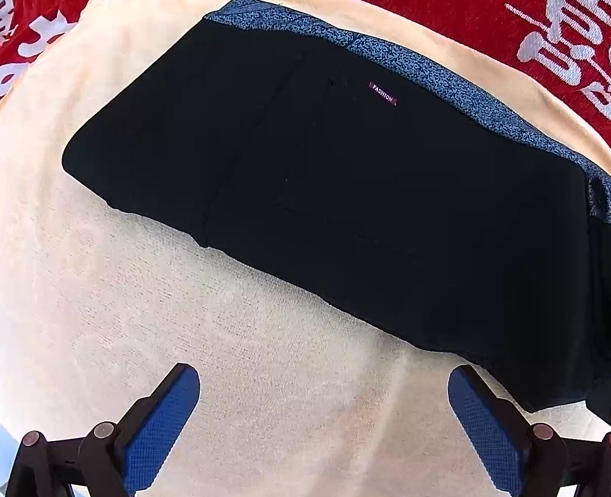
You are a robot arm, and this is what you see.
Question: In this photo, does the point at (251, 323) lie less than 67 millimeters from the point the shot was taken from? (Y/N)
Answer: N.

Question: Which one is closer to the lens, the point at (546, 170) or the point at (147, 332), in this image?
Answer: point at (147, 332)

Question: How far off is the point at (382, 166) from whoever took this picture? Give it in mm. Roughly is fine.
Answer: 169

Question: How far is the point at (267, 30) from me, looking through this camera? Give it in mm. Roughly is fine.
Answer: 171

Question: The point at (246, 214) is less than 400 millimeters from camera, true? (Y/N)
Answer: Y.

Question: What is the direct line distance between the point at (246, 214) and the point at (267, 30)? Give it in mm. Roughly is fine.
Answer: 139

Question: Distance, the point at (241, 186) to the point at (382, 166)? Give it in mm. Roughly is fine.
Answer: 82

